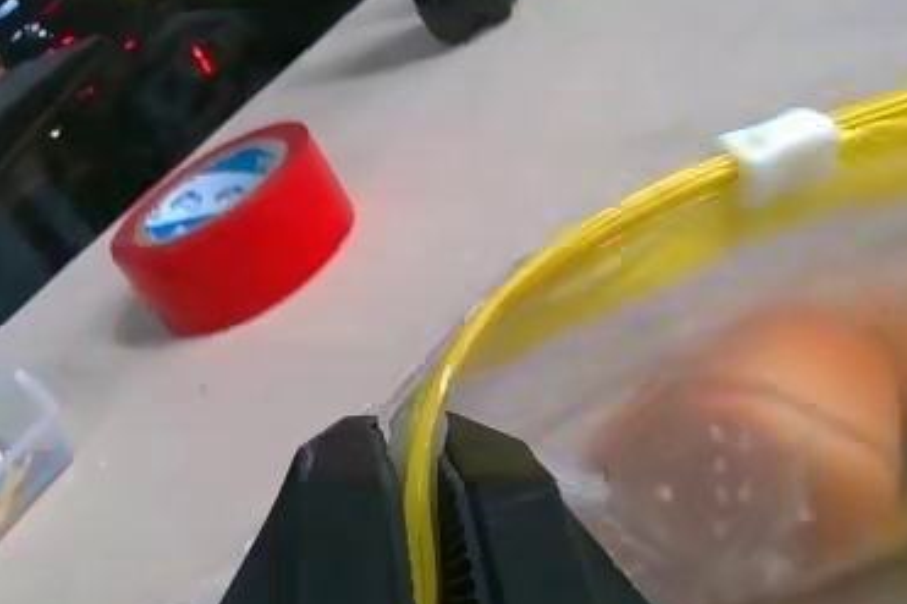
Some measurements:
How far away from the viewer does the white slider sit in m? Round it. Return JSON.
Answer:
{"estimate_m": 0.12}
